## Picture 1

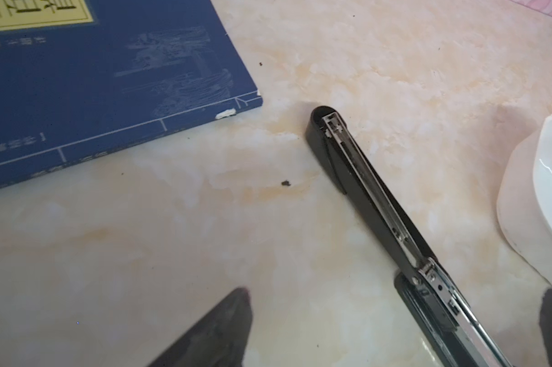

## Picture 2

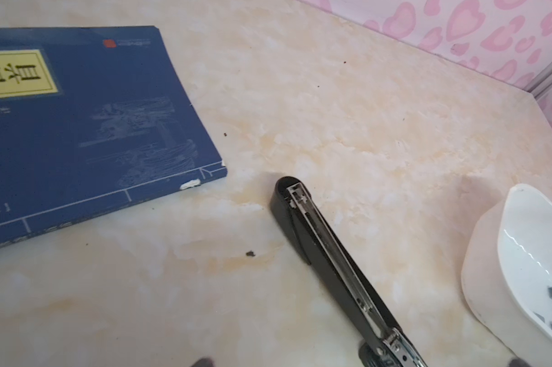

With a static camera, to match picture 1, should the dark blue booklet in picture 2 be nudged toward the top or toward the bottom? toward the top
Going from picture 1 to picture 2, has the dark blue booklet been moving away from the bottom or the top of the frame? the top
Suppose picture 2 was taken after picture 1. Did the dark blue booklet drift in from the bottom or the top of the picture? the top
